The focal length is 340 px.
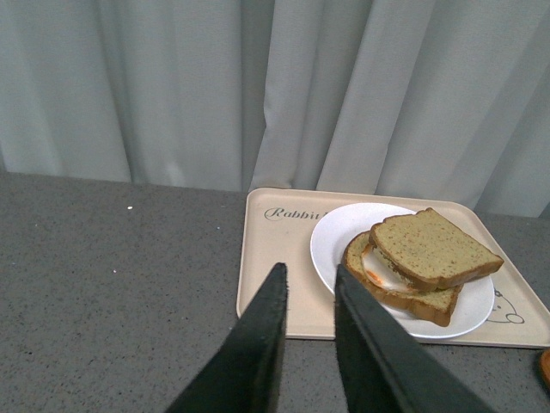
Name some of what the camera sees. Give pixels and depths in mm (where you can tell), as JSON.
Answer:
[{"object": "white plate", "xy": [343, 232], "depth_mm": 488}, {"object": "beige tray", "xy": [276, 259]}]

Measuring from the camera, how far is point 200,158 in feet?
1.787

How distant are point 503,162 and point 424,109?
0.193 metres

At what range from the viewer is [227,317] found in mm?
378

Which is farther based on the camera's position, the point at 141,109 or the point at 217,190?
the point at 217,190

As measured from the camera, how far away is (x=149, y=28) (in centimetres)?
43.2

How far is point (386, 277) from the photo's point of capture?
0.397m

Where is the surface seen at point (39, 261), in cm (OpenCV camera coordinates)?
(-29.0, 6.1, 42.0)

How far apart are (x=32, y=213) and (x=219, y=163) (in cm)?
27.9

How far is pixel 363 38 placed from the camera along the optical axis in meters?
0.411

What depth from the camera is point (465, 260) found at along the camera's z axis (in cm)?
39.8

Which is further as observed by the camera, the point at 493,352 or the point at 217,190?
the point at 217,190

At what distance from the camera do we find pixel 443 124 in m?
0.500

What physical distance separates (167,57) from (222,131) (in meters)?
0.122

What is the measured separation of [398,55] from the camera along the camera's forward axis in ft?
1.412

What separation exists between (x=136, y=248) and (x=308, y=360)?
26.4cm

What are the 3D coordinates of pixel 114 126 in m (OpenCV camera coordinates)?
(-0.243, -0.129, 0.519)

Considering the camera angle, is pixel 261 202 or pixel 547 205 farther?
pixel 547 205
